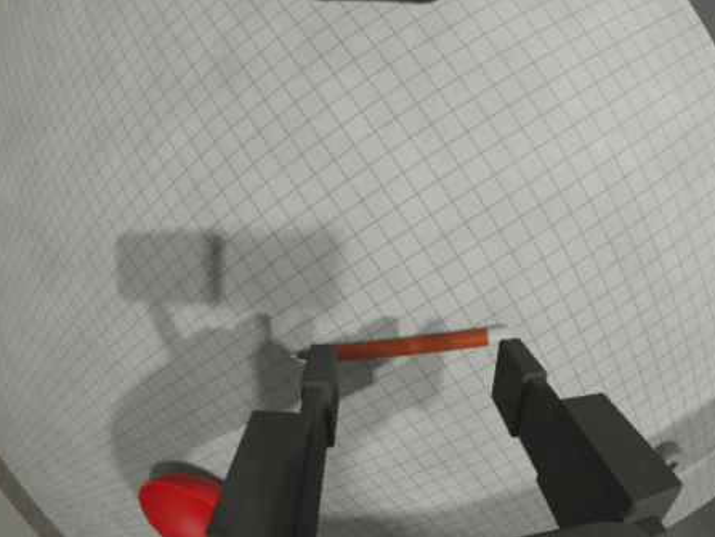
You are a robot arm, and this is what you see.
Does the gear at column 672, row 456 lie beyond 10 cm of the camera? Yes
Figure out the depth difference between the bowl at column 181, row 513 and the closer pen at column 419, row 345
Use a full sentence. The bowl at column 181, row 513 is more remote from the camera than the pen at column 419, row 345 by 8.8 cm.
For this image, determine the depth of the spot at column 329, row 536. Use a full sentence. From the look of it, the spot at column 329, row 536 is 28.4 cm from the camera.
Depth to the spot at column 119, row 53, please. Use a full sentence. Along the camera's viewing axis, the spot at column 119, row 53 is 21.3 cm out.
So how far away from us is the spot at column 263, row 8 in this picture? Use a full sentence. The distance from the camera to the spot at column 263, row 8 is 19.0 cm.
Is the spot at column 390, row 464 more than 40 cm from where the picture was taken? No
